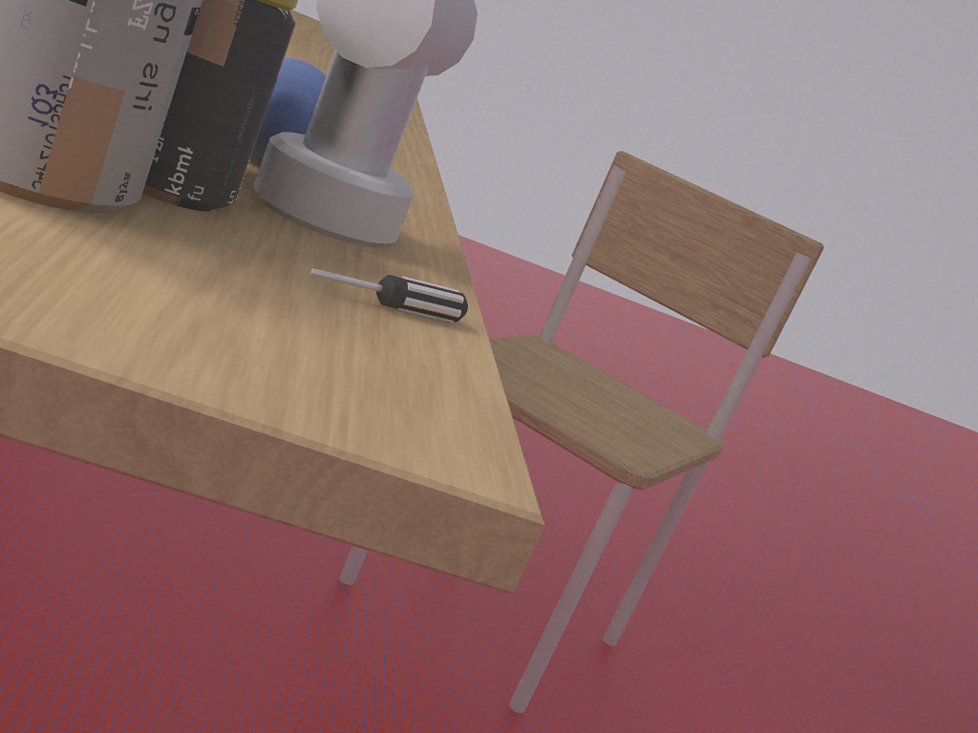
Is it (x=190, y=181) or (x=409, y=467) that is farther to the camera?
(x=190, y=181)

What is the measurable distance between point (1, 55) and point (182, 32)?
6.9cm

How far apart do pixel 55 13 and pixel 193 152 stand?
0.336 feet

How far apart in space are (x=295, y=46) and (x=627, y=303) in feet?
13.129

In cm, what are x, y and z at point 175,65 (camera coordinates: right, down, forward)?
(-12.8, -12.3, 45.0)

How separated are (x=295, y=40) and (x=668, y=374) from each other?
2.996m

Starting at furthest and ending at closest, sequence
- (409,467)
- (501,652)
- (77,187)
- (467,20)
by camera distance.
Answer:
(501,652) > (467,20) > (77,187) > (409,467)

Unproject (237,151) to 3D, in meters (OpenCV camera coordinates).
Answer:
(-0.117, -0.100, 0.515)

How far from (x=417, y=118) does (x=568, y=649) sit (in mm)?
1158

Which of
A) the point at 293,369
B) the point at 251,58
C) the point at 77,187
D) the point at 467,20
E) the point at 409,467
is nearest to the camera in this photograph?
the point at 409,467

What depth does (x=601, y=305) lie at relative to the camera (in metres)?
5.029

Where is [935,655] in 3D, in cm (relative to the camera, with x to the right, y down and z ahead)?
(110.5, 71.5, 272.9)

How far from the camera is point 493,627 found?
6.583ft

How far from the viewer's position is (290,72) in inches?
25.43

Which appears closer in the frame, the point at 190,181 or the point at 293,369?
the point at 293,369

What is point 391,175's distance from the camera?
0.610 meters

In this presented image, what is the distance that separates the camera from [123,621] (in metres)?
1.606

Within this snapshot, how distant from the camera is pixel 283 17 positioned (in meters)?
0.500

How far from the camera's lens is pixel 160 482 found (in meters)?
0.332

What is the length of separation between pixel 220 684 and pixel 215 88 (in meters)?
1.241

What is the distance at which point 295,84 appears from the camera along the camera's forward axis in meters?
0.643

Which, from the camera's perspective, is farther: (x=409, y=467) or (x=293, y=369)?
(x=293, y=369)

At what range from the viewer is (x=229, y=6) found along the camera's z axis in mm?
481
